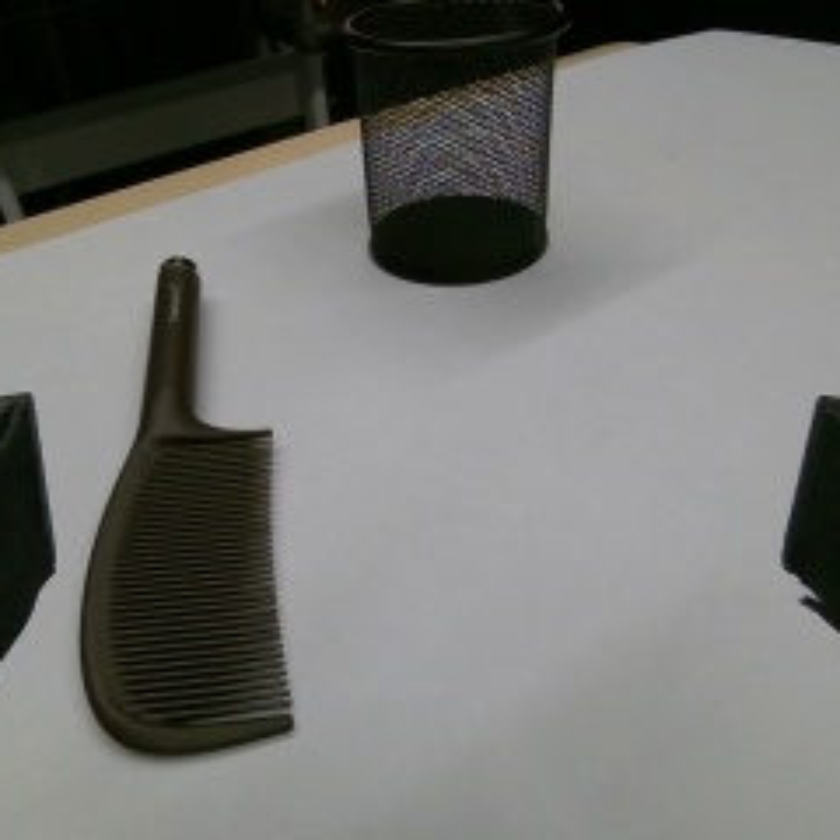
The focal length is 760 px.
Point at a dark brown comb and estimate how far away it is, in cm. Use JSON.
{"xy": [183, 561], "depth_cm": 21.0}
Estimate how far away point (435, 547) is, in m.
0.214
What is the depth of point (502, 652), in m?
0.186
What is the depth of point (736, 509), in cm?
21.6
